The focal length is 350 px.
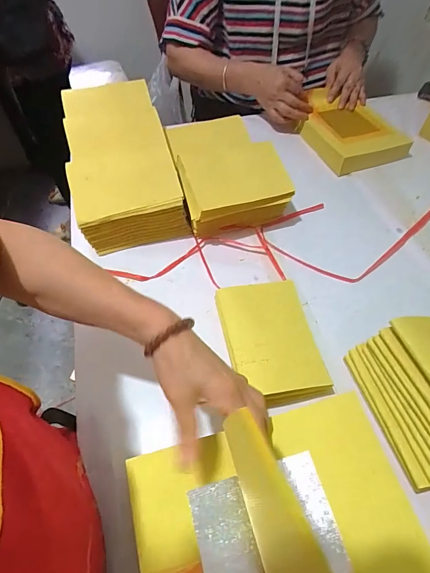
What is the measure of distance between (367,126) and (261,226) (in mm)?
351

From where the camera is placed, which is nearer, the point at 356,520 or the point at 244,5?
the point at 356,520

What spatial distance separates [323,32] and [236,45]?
231 millimetres

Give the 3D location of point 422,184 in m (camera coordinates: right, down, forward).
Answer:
(0.407, -0.200, 0.681)

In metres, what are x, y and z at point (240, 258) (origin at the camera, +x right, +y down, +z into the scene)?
(0.042, -0.046, 0.577)

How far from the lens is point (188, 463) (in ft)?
1.035

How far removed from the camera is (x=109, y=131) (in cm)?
58.6

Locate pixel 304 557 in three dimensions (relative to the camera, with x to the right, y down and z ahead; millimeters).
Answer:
(56, 169, 217)

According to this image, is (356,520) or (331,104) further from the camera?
(331,104)

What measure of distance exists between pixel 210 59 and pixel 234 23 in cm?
9.5

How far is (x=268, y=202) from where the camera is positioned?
558 mm

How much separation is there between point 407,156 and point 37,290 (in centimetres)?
75.1

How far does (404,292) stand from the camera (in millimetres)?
548

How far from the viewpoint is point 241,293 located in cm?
48.7

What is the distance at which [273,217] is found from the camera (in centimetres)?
61.3

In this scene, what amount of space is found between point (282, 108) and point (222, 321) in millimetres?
535

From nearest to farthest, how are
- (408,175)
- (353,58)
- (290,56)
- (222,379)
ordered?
1. (222,379)
2. (408,175)
3. (353,58)
4. (290,56)

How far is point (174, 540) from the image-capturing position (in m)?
0.285

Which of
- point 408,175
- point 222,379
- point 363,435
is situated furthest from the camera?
point 408,175

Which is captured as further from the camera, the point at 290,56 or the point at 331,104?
the point at 290,56

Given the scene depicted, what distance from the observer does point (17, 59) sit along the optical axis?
1.163m

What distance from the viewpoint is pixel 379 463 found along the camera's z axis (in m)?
0.317

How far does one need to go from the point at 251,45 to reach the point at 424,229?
60.9 cm
